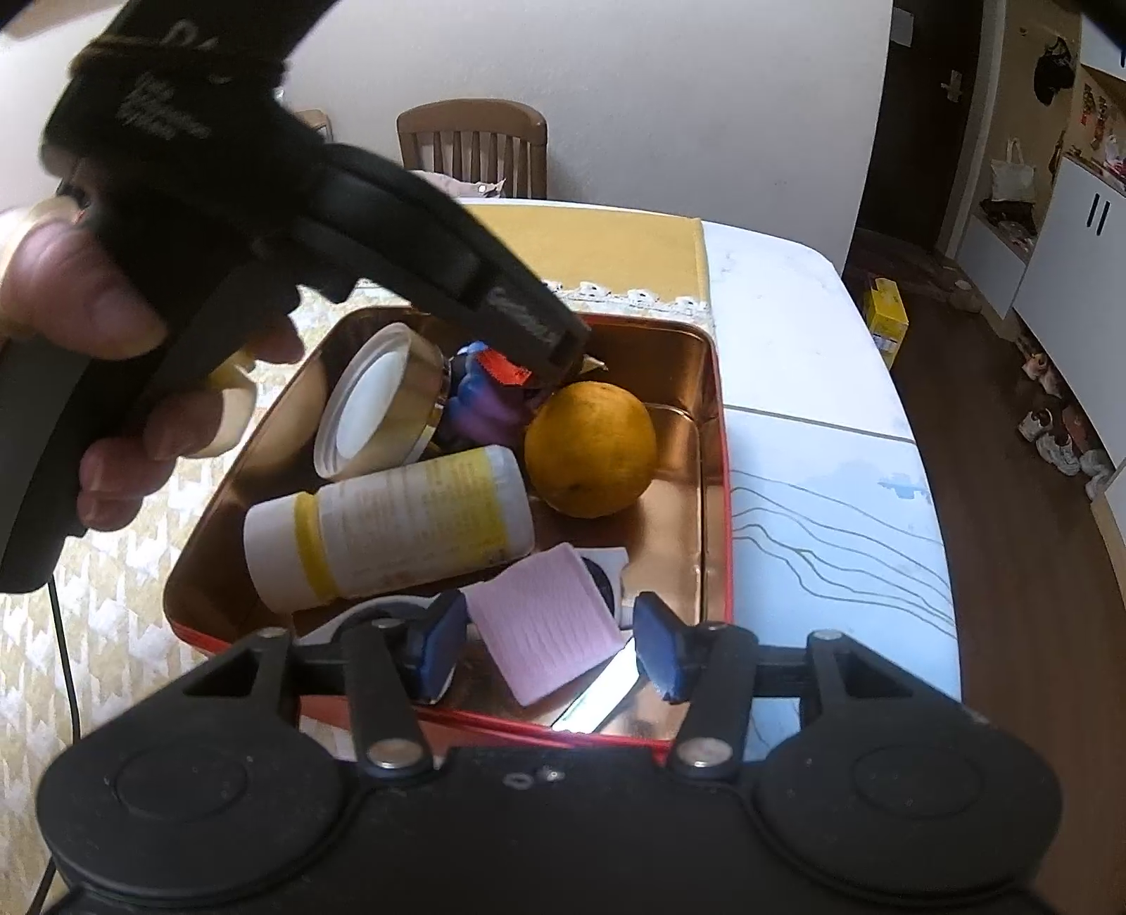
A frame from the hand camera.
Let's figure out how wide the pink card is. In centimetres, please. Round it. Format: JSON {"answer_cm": 4}
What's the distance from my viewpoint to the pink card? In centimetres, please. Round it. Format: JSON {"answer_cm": 17}
